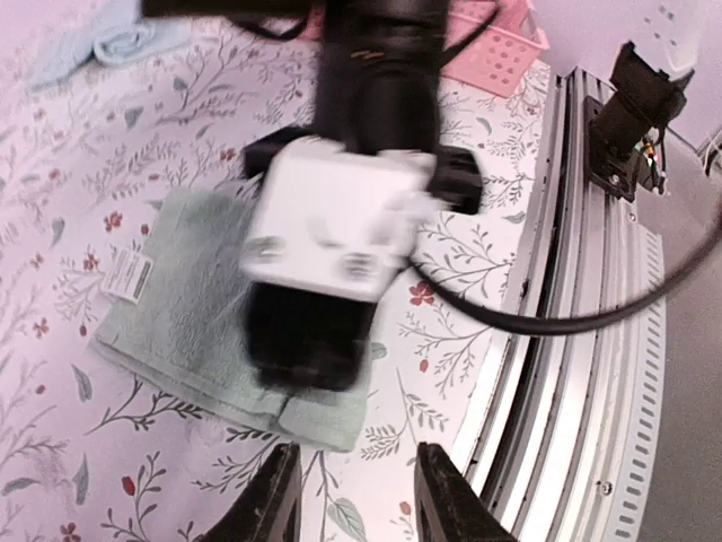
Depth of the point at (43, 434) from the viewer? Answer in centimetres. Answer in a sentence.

Looking through the camera, the point at (43, 434) is about 16.3 centimetres away.

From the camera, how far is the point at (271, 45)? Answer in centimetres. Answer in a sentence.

The z-distance from the camera to the point at (271, 45) is 37.9 centimetres.

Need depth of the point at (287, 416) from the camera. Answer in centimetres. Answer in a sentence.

Looking through the camera, the point at (287, 416) is about 19.9 centimetres away.

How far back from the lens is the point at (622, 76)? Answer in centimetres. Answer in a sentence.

The point at (622, 76) is at a depth of 31.0 centimetres.

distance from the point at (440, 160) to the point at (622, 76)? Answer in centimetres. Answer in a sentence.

The segment joining the point at (440, 160) and the point at (622, 76) has a length of 33.5 centimetres.

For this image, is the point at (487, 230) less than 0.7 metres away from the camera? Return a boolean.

true

